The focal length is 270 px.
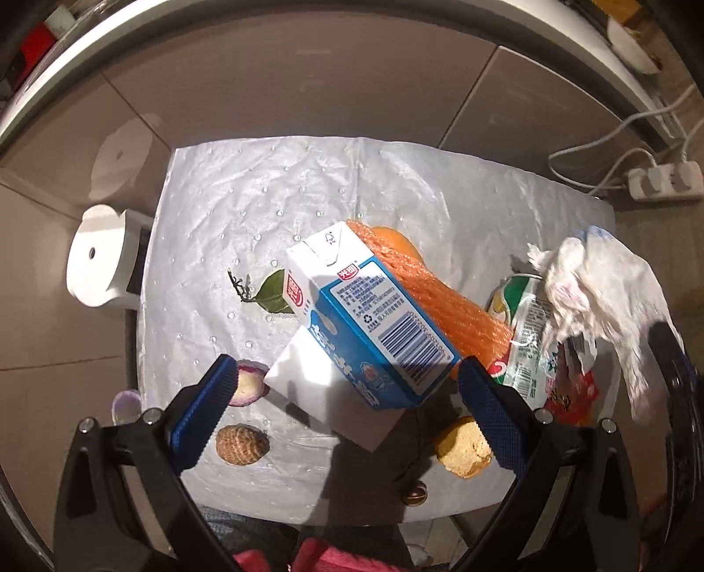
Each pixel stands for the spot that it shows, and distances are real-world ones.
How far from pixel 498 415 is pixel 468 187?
0.217 meters

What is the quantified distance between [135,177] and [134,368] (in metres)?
0.843

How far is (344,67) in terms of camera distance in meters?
0.218

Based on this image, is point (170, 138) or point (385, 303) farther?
point (170, 138)

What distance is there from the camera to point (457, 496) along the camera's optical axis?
7.76 inches

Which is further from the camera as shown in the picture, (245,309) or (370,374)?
(245,309)

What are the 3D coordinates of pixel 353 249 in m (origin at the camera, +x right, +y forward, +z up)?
(0.003, 0.150, 0.021)

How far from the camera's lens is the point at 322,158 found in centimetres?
22.7

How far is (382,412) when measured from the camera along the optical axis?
186 millimetres

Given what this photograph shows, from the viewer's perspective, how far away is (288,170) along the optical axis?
0.736 feet

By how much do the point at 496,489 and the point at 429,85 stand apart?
45.1cm

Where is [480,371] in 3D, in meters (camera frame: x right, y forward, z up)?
(0.054, 0.097, -0.034)

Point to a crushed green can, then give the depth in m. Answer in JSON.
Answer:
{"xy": [523, 335], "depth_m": 0.169}

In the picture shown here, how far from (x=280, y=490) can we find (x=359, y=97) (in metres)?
0.427

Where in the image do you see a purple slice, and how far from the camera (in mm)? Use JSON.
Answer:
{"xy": [249, 385], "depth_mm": 190}

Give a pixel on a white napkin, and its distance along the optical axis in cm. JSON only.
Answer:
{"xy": [304, 387], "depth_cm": 18.8}

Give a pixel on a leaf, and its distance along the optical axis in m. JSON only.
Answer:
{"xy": [273, 295], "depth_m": 0.200}

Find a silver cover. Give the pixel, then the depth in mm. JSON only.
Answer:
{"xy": [273, 207], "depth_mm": 220}

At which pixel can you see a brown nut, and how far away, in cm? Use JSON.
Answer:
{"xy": [240, 445], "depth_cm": 17.4}

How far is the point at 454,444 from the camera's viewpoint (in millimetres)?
191

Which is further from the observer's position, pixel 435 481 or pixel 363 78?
pixel 363 78

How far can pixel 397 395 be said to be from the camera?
0.129 m

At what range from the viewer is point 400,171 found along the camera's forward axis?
227 millimetres
